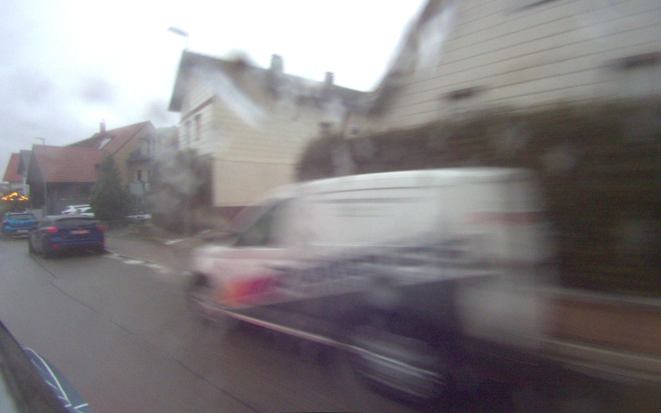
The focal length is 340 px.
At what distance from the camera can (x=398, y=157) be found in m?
6.73

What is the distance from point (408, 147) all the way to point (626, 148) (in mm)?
3178

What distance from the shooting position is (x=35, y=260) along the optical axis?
12.0 m

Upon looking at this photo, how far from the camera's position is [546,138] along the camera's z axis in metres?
4.83

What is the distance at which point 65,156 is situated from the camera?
36354 mm

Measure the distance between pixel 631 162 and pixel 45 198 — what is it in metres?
49.0

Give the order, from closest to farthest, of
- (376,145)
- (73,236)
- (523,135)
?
(523,135) < (376,145) < (73,236)

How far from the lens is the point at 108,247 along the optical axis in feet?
47.2

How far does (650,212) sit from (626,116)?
1.16 meters

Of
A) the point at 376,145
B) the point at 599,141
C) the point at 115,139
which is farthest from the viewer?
the point at 115,139

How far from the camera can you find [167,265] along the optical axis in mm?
9827

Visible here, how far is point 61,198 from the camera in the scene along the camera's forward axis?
112 ft

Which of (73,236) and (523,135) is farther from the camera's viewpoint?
(73,236)

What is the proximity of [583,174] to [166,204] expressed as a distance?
14.1 meters

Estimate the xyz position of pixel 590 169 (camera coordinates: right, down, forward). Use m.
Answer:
(3.44, -0.45, 4.45)

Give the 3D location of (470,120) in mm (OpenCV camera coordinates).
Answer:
(2453, -1388, 5811)

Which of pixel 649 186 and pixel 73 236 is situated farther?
pixel 73 236

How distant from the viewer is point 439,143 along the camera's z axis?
237 inches

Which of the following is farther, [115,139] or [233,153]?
[115,139]

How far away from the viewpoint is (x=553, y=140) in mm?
4773

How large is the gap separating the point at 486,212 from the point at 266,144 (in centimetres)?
1506

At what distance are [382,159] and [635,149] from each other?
3847 millimetres

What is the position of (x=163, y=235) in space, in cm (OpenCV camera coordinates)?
(-738, 134, 1567)
